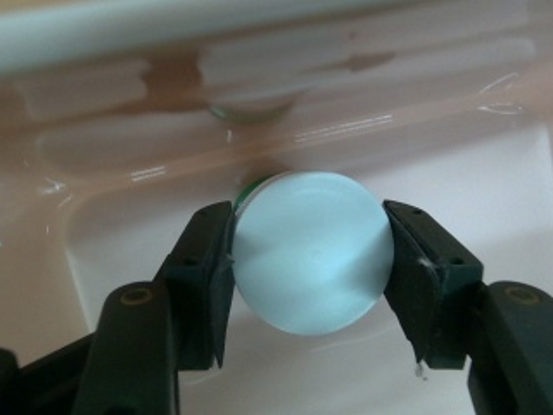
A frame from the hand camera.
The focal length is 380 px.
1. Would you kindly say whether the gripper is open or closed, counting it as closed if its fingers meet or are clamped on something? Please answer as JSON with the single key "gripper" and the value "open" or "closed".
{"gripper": "closed"}
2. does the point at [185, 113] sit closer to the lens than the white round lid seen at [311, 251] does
nope
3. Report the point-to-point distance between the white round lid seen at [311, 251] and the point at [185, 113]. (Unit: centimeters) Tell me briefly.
Close to 7.0 centimeters.
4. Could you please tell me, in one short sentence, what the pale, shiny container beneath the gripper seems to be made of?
It seems to be made of smooth, glossy plastic.
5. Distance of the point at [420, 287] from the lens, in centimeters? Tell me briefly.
About 8.0 centimeters.
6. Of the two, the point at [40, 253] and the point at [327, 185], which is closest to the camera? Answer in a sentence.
The point at [327, 185] is closer to the camera.
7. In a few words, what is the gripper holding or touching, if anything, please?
A round object with a pale top
